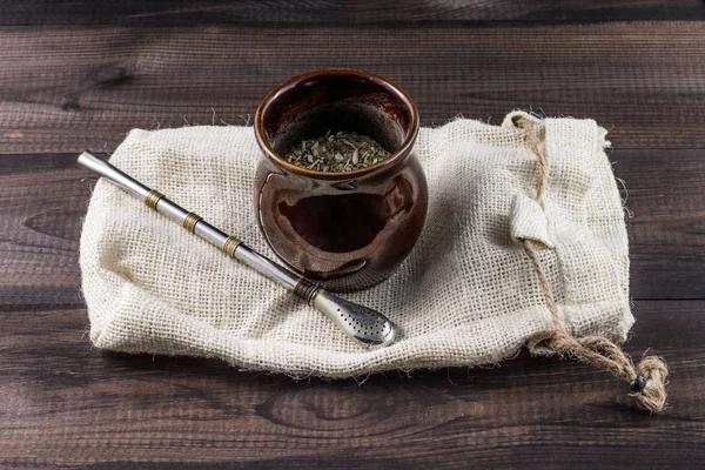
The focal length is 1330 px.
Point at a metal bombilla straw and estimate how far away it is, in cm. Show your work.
Location: (239, 250)
Edge pixels: (79, 156), (391, 342)
Size in the image = √((391 − 79)² + (342 − 156)²) = 363 px
True size ≈ 17.7 cm
Distance = focal length × true size / size in the image = 1330 × 17.7 / 363 = 64.9 cm
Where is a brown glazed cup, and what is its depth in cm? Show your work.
Location: (340, 202)
Edge pixels: (328, 68), (351, 289)
Size in the image = √((351 − 328)² + (289 − 68)²) = 222 px
True size ≈ 10.5 cm
Distance = focal length × true size / size in the image = 1330 × 10.5 / 222 = 62.9 cm
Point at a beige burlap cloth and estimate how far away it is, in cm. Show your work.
Location: (428, 287)
Edge pixels: (85, 268), (625, 240)
Size in the image = √((625 − 85)² + (268 − 240)²) = 541 px
True size ≈ 26.5 cm
Distance = focal length × true size / size in the image = 1330 × 26.5 / 541 = 65.1 cm
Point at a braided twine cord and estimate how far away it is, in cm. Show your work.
Location: (592, 346)
Edge pixels: (517, 122), (651, 411)
Size in the image = √((651 − 517)² + (411 − 122)²) = 319 px
True size ≈ 14.7 cm
Distance = focal length × true size / size in the image = 1330 × 14.7 / 319 = 61.3 cm
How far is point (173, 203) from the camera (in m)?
0.671
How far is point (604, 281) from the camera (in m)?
0.632
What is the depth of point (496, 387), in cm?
62.7
